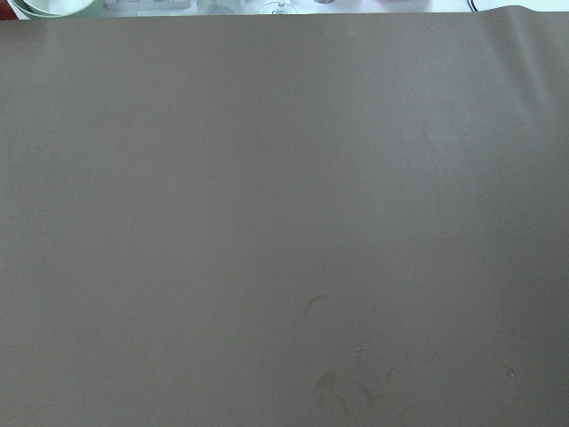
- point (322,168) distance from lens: 0.478 meters.
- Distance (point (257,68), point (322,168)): 0.154 meters.
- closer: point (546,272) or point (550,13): Point (546,272).
